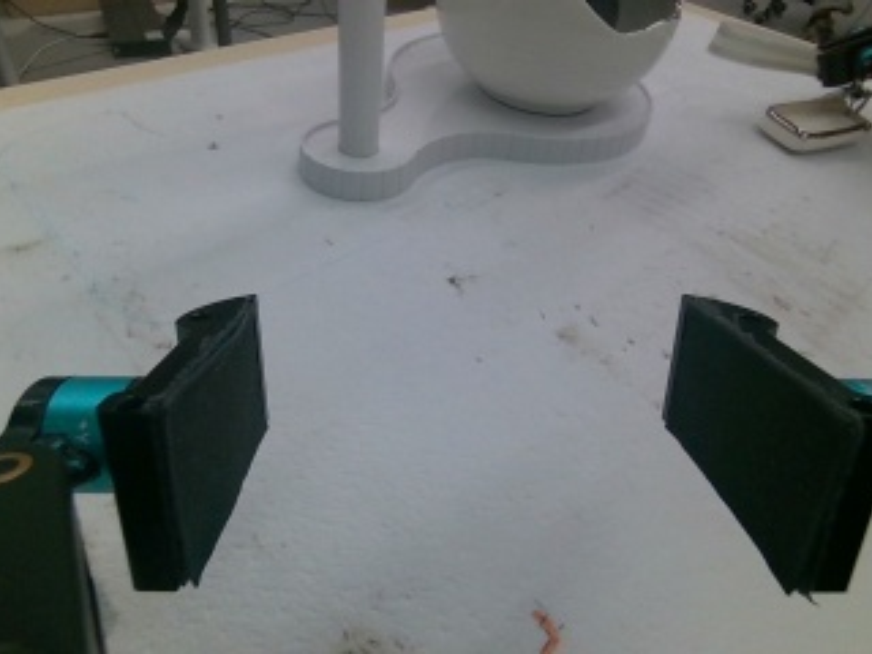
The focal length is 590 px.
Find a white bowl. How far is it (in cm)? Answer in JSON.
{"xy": [551, 53], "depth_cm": 29.7}
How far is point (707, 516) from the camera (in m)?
0.181
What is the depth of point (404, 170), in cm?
29.3
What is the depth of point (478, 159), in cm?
32.7
